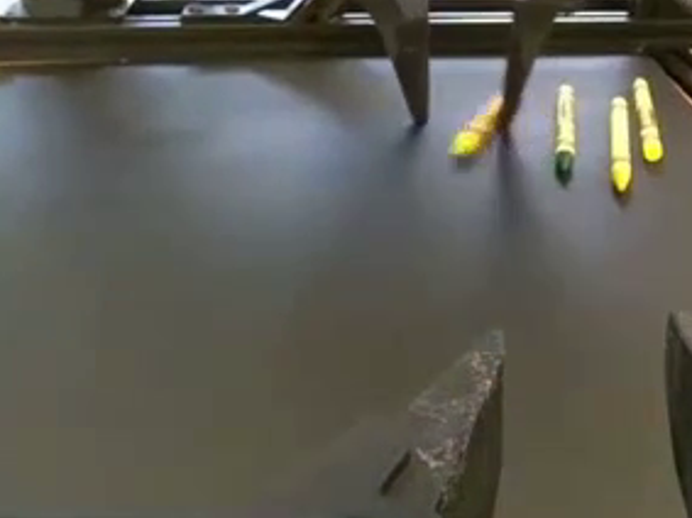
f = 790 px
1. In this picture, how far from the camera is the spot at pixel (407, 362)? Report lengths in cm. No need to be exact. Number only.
25
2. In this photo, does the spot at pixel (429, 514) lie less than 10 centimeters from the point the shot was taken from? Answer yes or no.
Yes.
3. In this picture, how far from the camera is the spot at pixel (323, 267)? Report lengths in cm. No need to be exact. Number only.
29
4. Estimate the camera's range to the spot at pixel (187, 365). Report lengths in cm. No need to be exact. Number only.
25
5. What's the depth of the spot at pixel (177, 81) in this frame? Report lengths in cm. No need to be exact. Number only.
44
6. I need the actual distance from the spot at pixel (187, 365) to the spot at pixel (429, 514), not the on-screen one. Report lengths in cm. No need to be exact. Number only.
20
